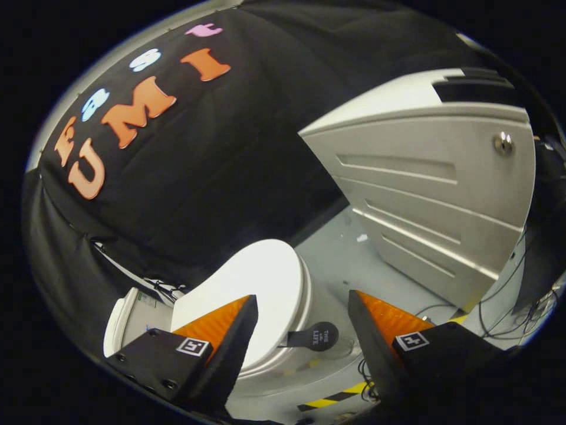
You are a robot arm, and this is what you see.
**Question:** how far is it pixel 267,99 to pixel 157,228
In cm, please. A rough figure will do. Don't use digits.
**Answer:** one hundred twenty-four centimetres

**Question:** how far is it pixel 193,275 to pixel 372,83
In cm, please. A rough figure will do. Don't use digits.
**Answer:** two hundred thirteen centimetres

**Question:** how far is it pixel 175,101 to pixel 216,113
In cm, please. A rough figure will do. Don't use digits.
**Answer:** thirty centimetres

**Question:** So how far away from us is pixel 175,101 in this picture? In cm, please. A rough figure will do. Don't use digits.
**Answer:** eighty centimetres

